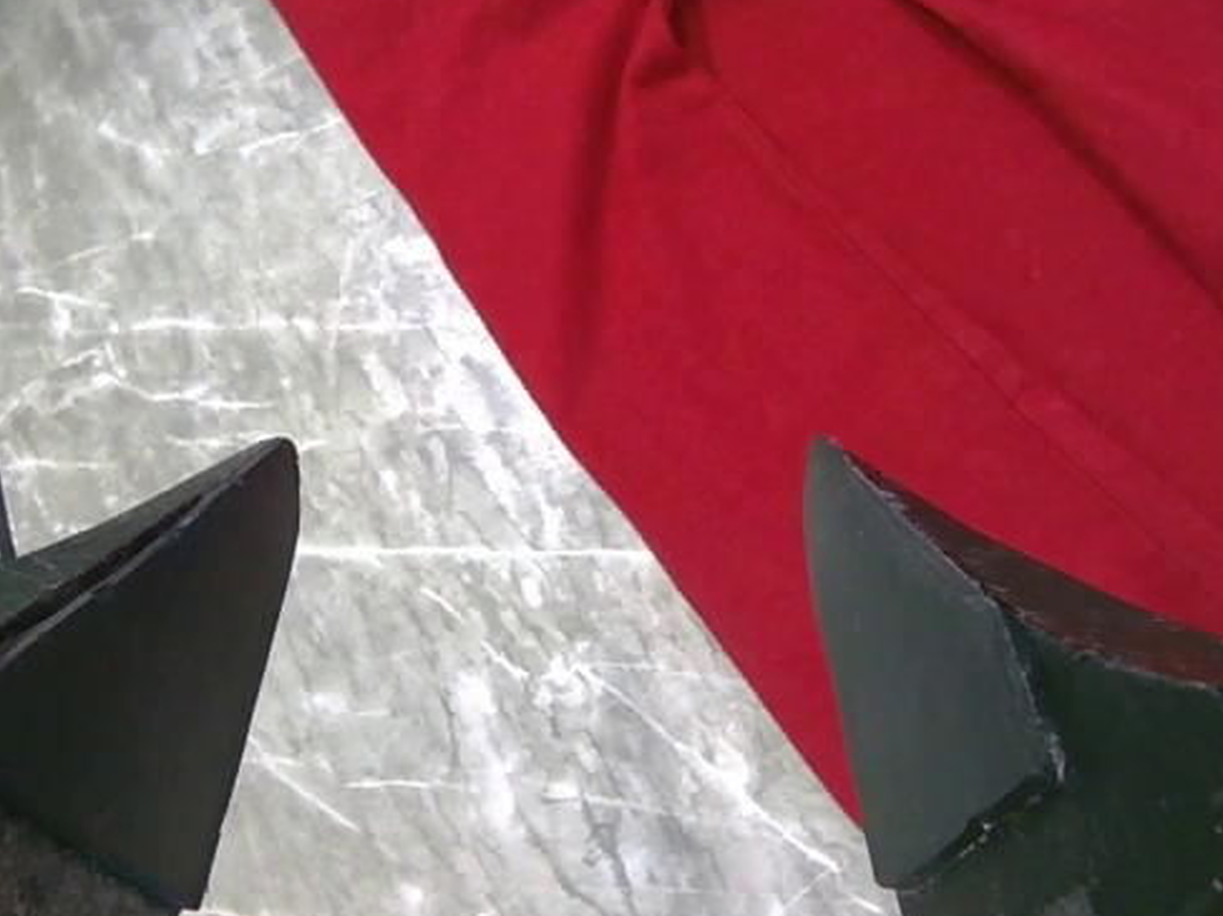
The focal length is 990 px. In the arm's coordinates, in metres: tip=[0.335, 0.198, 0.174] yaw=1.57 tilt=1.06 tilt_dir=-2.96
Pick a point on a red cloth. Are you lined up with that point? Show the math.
Red cloth: pixel (894, 99)
Spot straight below the gripper: (736, 483)
Error right in the image ≈ 0.051 m
Error up in the image ≈ 0.113 m
Image right, in the arm's axes = (cos(yaw), sin(yaw)) = (cos(1.57), sin(1.57)) = (0.001, 1.000)
Image up, in the arm's axes = (-sin(yaw), cos(yaw)) = (-1.000, 0.001)
Move = error right × image right + error up × image up = 0.051 × (0.001, 1.000) + 0.113 × (-1.000, 0.001) = (-0.113, 0.051) m
New position = tip + move = (0.335, 0.198) + (-0.113, 0.051) = (0.222, 0.249) m
Distance to move = √((-0.113)² + 0.051²) = 0.124 m
Lined up (within 0.02 m)? 0.124 ≥ 0.02, so no
